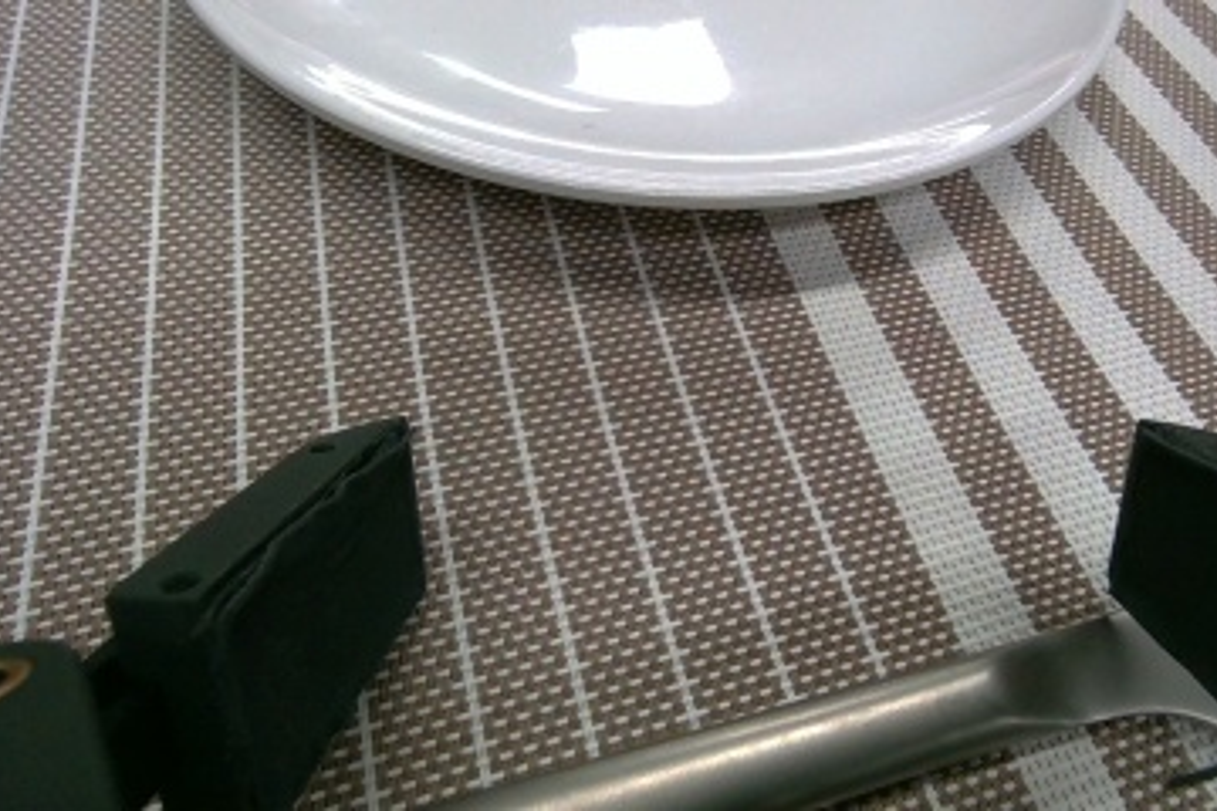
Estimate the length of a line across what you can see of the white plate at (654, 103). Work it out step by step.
True size ≈ 12.8 cm
Edge pixels: (302, 103), (1063, 103)
Size in pixels = 1063 - 302 = 761 px
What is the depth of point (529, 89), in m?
0.140
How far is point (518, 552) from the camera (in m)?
0.100
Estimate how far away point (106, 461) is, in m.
0.101
